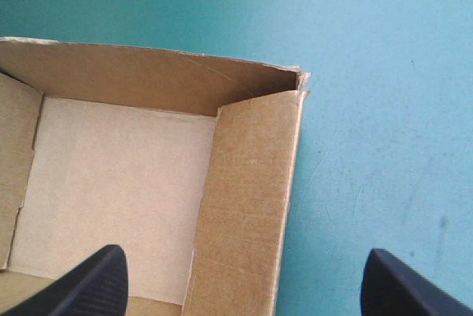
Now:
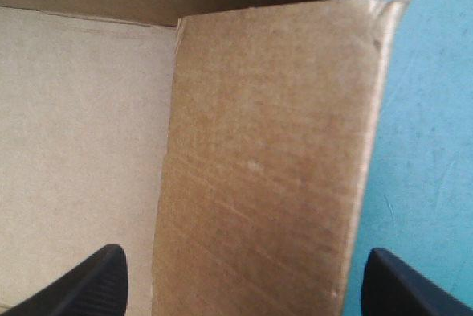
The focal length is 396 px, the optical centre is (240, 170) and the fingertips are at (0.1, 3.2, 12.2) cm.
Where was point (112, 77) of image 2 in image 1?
[173, 142]
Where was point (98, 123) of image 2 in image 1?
[162, 167]
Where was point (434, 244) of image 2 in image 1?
[355, 236]
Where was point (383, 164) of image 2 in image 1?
[324, 189]
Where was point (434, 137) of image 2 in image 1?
[350, 175]
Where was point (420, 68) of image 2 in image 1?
[340, 139]
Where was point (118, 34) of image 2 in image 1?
[179, 119]
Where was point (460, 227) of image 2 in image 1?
[369, 226]
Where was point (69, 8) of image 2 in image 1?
[155, 105]
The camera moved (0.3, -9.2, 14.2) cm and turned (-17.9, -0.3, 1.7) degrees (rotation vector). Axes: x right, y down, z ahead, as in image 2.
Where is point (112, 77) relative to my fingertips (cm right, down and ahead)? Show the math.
Match in image 1: (173, 142)
Lens distortion: small
With the camera's turn undone = (173, 142) rotated by (17.9, 0.3, -1.7) degrees = (167, 13)
Disparity in y = 13 - 77 = -64 px
Pixels from centre = 13 - 170 = -157 px
Depth = (focal length * move down - pixels from centre * move ahead) / disparity = (396 * (-9.2) - (-157) * 14.2) / (-64) = (-3643.2 - (-2229.4)) / (-64) = -1413.8 / (-64) = 22.1 cm
Right of the camera = (x - centre x) * depth / focal length = (112 - 240) * 22.1 / 396 = -7.1 cm
Down from the camera = (y - centre y) * depth / focal length = (77 - 170) * 22.1 / 396 = -5.2 cm
From the fingertips = (right, down, depth) - fingertips = (-7.1, -5.2, 22.1) - (0.1, 3.2, 12.2) = (-7.2, -8.4, 9.9) cm
Between the fingers? no
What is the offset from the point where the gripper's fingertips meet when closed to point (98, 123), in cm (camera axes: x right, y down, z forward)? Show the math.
Match in image 1: (162, 167)
Lens distortion: small
With the camera's turn undone = (162, 167) rotated by (17.9, 0.3, -1.7) degrees = (158, 41)
Disparity in y = 41 - 123 = -82 px
Pixels from centre = 41 - 170 = -129 px
Depth = (focal length * move down - pixels from centre * move ahead) / disparity = (396 * (-9.2) - (-129) * 14.2) / (-82) = (-3643.2 - (-1831.8)) / (-82) = -1811.4 / (-82) = 22.1 cm
Right of the camera = (x - centre x) * depth / focal length = (98 - 240) * 22.1 / 396 = -7.9 cm
Down from the camera = (y - centre y) * depth / focal length = (123 - 170) * 22.1 / 396 = -2.6 cm
From the fingertips = (right, down, depth) - fingertips = (-7.9, -2.6, 22.1) - (0.1, 3.2, 12.2) = (-8.0, -5.8, 9.9) cm
Between the fingers? no
